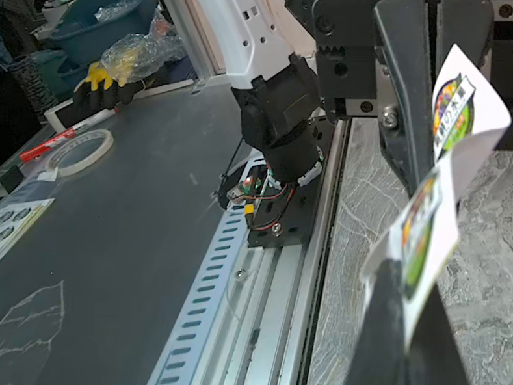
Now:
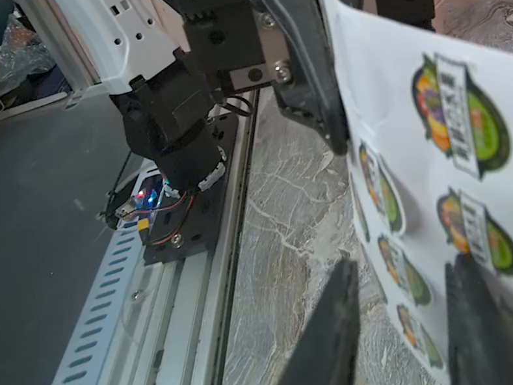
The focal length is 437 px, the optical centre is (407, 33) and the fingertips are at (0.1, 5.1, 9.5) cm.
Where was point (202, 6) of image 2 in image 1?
[334, 43]
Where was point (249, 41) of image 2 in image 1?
[367, 78]
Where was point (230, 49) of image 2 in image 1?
[350, 82]
